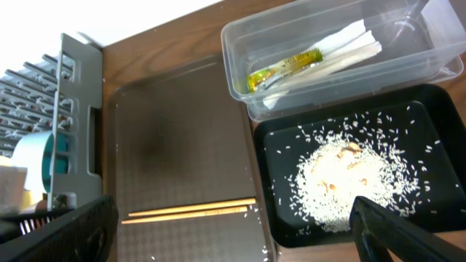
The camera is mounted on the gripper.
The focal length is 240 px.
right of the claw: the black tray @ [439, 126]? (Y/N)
Y

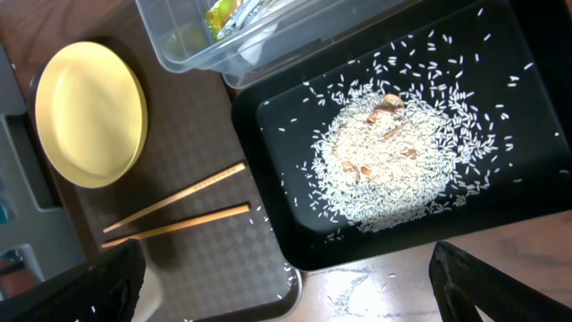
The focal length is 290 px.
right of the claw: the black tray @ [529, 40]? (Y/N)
Y

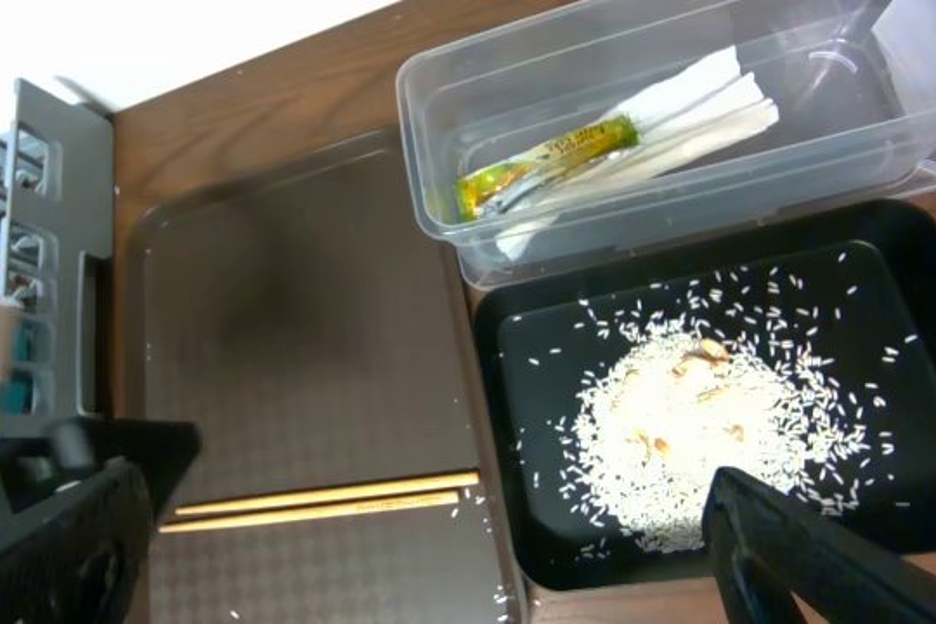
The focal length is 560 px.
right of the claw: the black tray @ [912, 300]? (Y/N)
Y

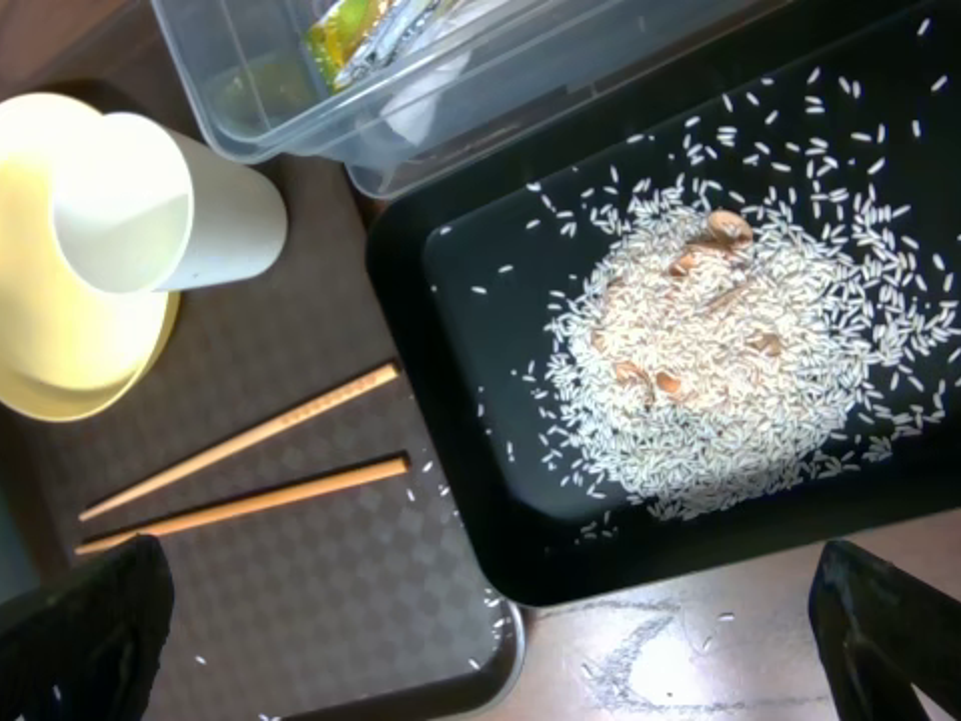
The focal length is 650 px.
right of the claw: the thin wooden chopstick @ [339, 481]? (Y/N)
N

